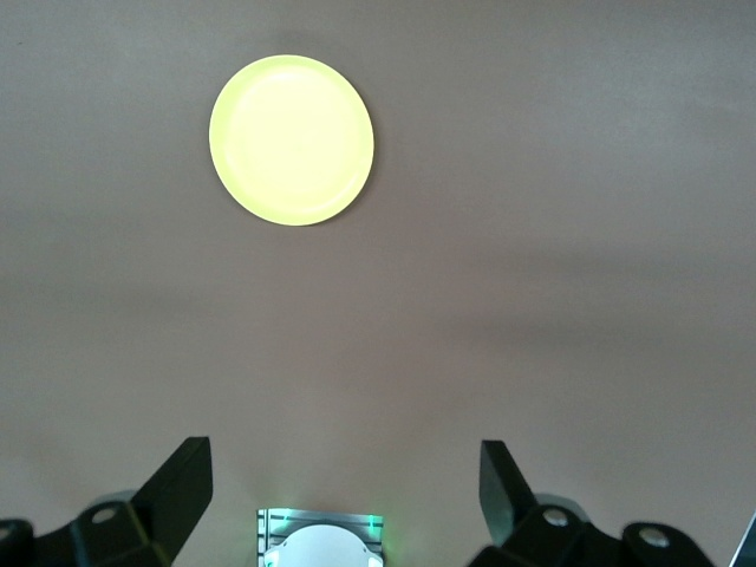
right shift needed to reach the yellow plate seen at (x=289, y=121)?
no
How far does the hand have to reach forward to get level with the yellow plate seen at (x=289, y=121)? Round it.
0.39 m ahead.
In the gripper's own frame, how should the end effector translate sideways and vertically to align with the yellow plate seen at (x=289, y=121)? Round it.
Shift 0.09 m to the left and 0.21 m up.
